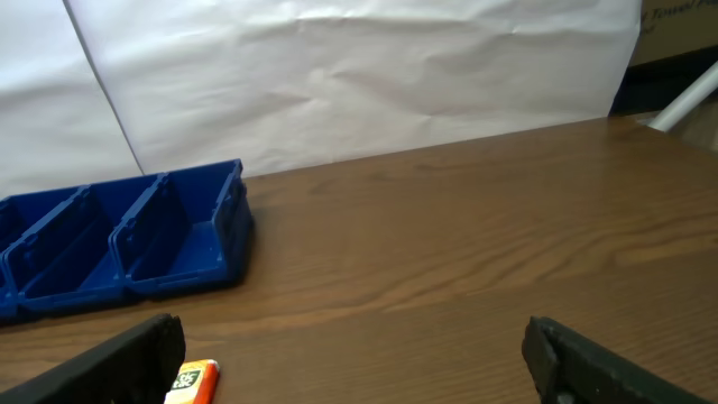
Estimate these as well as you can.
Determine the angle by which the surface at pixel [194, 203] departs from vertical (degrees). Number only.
5

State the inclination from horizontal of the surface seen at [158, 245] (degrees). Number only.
86

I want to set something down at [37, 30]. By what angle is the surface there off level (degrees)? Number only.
88

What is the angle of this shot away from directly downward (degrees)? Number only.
60

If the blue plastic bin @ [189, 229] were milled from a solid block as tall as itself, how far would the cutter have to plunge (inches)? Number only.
3.0

